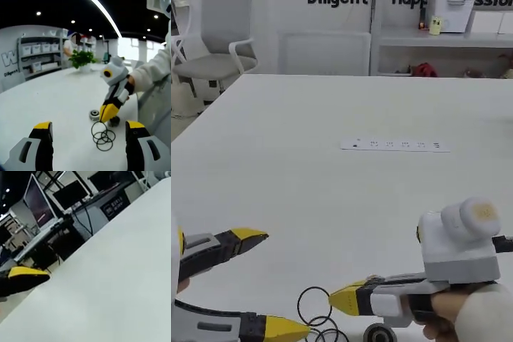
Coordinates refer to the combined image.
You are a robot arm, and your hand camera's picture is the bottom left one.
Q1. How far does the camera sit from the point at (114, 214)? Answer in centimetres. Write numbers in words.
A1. two hundred twenty-one centimetres

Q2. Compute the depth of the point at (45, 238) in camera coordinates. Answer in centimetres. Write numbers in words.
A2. seventy-one centimetres

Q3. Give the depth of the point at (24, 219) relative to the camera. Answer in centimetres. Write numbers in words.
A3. five hundred fifty-five centimetres

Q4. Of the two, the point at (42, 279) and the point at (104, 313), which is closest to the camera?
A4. the point at (42, 279)

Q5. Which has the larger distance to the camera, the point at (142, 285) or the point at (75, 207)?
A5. the point at (75, 207)

